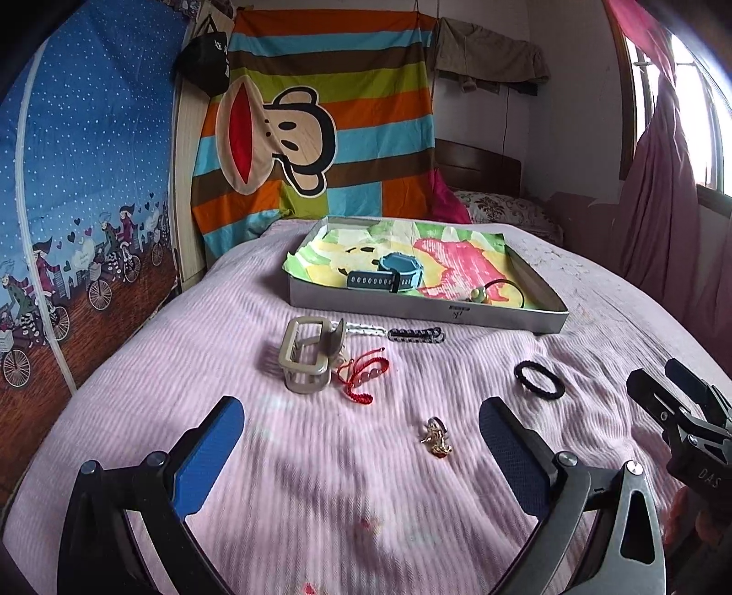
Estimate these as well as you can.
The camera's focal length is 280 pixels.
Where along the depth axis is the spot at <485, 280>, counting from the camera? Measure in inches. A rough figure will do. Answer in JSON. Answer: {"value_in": 16}
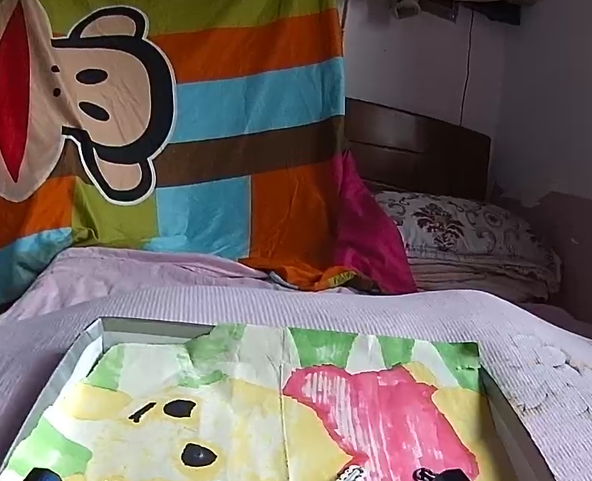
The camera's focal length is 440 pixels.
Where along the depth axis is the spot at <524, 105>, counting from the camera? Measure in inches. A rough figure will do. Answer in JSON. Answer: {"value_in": 60}
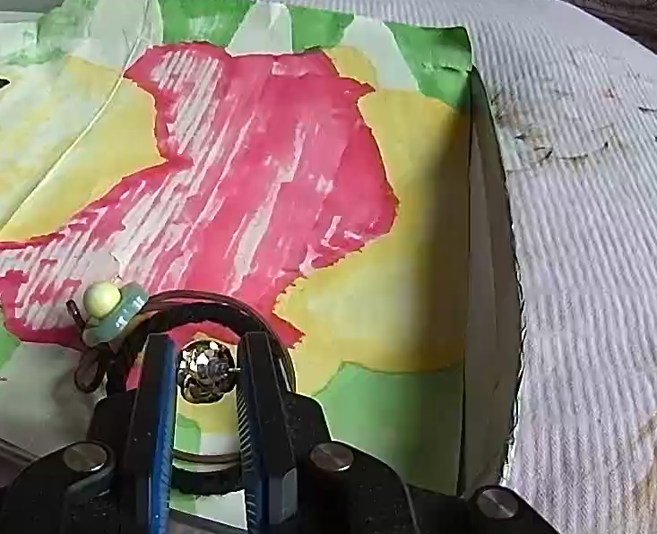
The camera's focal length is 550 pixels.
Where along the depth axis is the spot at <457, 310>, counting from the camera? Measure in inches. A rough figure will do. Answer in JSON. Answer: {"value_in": 8}
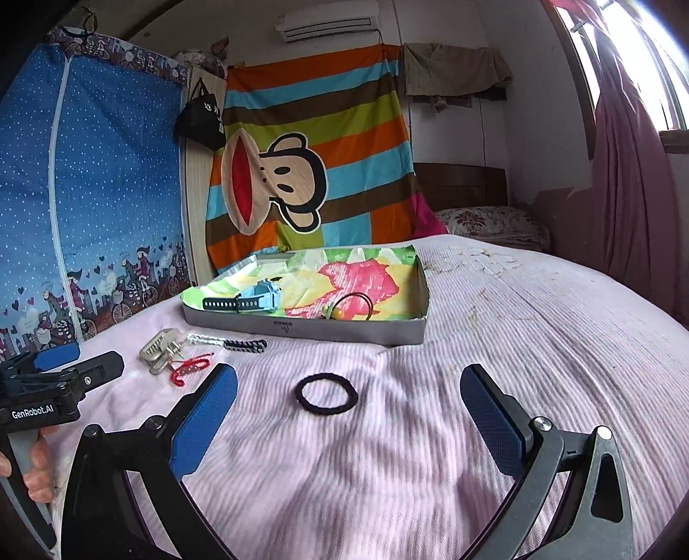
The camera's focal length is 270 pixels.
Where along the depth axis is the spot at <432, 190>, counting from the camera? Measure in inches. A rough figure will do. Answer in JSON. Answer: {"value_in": 61}
